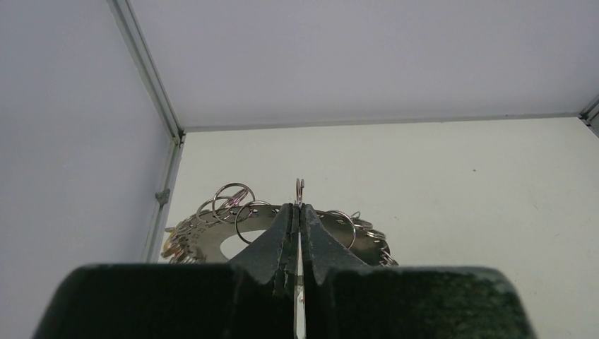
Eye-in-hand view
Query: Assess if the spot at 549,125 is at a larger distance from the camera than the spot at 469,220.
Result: yes
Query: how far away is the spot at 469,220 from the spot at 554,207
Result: approx. 0.195 m
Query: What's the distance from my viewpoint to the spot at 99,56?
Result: approx. 0.541 m
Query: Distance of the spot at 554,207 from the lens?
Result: approx. 0.657 m
